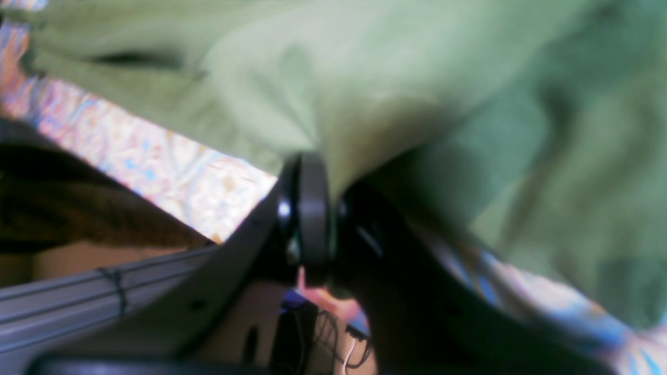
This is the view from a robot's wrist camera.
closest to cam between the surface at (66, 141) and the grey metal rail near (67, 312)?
The grey metal rail near (67, 312)

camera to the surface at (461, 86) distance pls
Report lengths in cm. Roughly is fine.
About 12 cm

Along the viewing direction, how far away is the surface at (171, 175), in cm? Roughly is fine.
About 26 cm

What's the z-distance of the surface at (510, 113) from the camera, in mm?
About 118 mm

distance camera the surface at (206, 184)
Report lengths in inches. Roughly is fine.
About 9 in

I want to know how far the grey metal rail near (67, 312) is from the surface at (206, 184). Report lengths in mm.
About 170 mm

